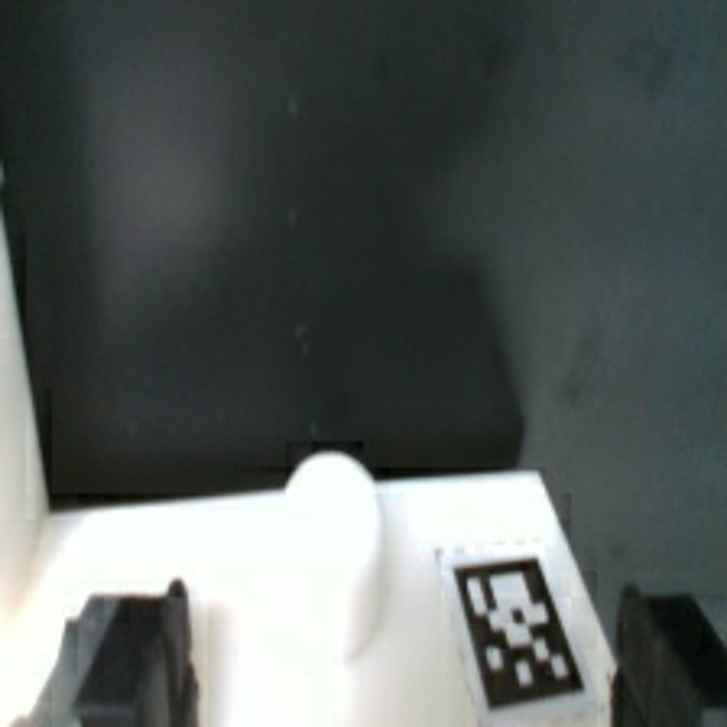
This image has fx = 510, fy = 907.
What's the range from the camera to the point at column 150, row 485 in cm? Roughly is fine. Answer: 11
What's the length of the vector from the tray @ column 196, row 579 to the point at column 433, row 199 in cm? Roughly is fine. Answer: 6
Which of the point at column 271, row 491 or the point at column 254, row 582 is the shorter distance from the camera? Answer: point at column 254, row 582
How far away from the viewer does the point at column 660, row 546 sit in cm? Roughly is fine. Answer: 15
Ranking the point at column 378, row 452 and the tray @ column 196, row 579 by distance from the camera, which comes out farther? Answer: point at column 378, row 452
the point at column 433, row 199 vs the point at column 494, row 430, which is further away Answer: point at column 494, row 430
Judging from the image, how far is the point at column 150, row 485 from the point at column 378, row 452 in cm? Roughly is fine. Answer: 5
